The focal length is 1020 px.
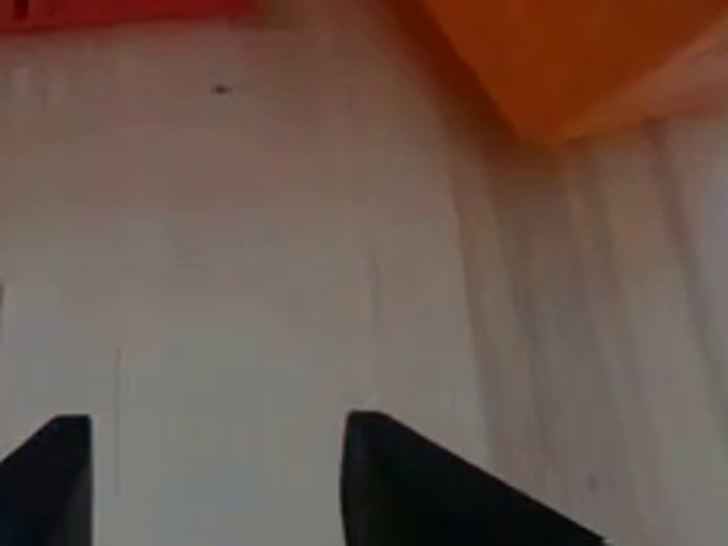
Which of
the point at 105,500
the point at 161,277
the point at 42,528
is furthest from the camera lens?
the point at 161,277

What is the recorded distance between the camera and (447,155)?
226 mm

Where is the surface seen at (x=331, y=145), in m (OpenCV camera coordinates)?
(-0.008, -0.027, 0.217)

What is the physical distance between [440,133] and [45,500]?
163mm

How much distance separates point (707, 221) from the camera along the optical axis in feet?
0.79

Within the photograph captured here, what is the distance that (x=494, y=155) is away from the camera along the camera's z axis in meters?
0.23

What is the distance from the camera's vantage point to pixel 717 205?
24.2cm

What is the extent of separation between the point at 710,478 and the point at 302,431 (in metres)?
0.08

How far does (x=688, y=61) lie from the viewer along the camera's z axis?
0.670 ft

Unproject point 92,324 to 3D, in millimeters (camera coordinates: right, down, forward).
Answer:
(-50, 10, 181)

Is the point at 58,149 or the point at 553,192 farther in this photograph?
the point at 553,192

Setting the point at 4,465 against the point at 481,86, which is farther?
the point at 481,86

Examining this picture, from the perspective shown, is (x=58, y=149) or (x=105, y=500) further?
(x=58, y=149)

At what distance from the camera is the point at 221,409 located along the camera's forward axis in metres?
0.18

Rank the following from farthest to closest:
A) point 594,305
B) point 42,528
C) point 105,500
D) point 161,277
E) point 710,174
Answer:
point 710,174, point 594,305, point 161,277, point 105,500, point 42,528

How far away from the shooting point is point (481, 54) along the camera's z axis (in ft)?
0.73

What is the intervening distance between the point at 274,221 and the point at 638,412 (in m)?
0.08

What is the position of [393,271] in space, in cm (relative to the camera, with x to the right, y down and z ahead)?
(0.5, 0.0, 20.8)

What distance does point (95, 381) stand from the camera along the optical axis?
0.18m

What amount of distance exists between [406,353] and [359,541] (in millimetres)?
101

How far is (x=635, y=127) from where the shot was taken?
24.6cm

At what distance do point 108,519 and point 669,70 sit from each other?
131 mm

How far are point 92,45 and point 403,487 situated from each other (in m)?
0.15
